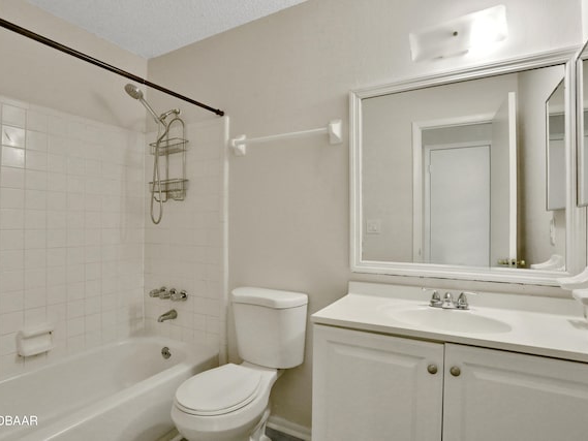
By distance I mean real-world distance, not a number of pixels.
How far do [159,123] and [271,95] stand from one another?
84 cm

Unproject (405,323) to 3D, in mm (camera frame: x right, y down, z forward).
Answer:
(404, 375, 1217)

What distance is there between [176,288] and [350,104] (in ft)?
5.38

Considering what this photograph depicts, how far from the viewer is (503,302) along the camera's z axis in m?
1.41

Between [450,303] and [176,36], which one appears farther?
[176,36]

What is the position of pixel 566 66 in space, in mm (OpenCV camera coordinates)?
(1079, -610, 1345)

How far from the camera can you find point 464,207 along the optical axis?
5.02ft

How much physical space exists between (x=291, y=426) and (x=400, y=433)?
91 cm

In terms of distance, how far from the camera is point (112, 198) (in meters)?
2.24

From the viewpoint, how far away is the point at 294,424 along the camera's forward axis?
1861 mm

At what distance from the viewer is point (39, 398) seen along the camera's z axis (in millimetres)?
1762

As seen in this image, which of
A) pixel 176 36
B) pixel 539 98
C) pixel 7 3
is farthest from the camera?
pixel 176 36

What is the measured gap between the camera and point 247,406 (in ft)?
4.64

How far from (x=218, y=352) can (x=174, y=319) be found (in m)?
0.45

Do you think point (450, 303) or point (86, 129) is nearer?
point (450, 303)

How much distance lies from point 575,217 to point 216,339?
1930 millimetres

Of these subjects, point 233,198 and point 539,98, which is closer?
point 539,98

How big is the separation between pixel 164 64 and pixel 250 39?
0.77m

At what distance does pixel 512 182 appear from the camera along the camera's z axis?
1.45 metres

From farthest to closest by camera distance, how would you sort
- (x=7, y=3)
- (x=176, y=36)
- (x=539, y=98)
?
1. (x=176, y=36)
2. (x=7, y=3)
3. (x=539, y=98)

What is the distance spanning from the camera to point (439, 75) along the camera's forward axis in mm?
1536

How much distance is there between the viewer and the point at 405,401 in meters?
1.15

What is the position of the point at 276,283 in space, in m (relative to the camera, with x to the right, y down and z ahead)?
(-0.10, 0.36, 1.92)
